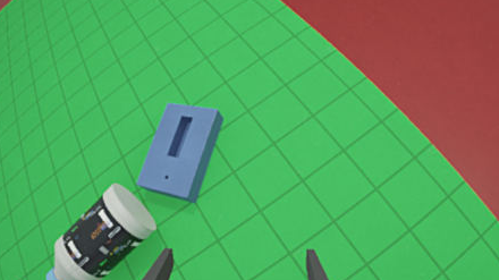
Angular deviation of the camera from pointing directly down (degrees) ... 29°
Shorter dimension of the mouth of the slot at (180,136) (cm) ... 1.6 cm
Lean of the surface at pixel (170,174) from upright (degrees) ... 88°
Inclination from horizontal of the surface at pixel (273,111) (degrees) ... 0°
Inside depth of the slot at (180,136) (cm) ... 1.8 cm
